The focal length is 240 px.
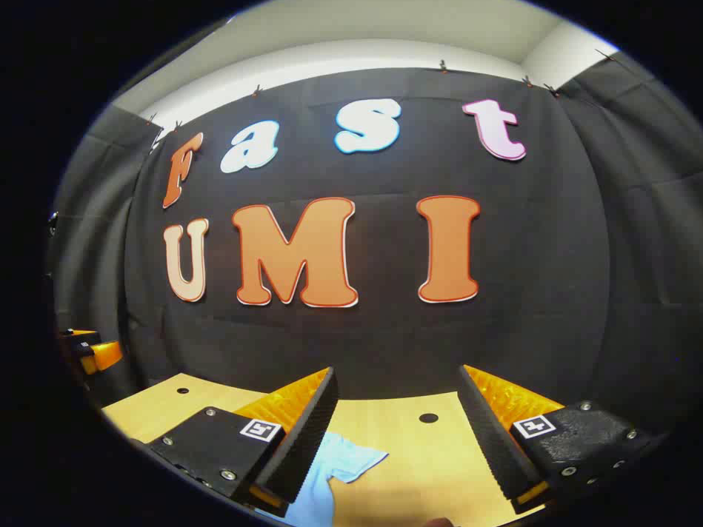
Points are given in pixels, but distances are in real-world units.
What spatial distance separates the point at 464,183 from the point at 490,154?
14.1 centimetres

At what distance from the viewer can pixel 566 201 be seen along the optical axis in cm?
45.2

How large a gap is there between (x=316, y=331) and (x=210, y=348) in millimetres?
427

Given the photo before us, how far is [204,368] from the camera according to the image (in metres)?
0.681

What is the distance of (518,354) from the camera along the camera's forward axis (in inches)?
20.92

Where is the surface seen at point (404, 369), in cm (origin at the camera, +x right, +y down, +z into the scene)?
(14.0, 34.8, 60.6)

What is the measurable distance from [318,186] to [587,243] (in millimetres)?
793

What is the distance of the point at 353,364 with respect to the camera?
621mm

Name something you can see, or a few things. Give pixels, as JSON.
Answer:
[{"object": "short sleeve", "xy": [347, 462]}]

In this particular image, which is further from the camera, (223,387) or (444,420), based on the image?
(223,387)

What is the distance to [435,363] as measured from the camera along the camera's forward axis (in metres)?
0.592

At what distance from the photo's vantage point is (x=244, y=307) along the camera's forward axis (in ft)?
2.060

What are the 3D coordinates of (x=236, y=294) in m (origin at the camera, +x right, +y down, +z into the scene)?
(-0.336, 0.099, 0.625)

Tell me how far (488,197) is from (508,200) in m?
0.064

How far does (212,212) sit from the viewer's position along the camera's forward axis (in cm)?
60.2

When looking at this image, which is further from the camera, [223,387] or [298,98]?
[223,387]

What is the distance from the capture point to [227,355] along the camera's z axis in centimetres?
66.8
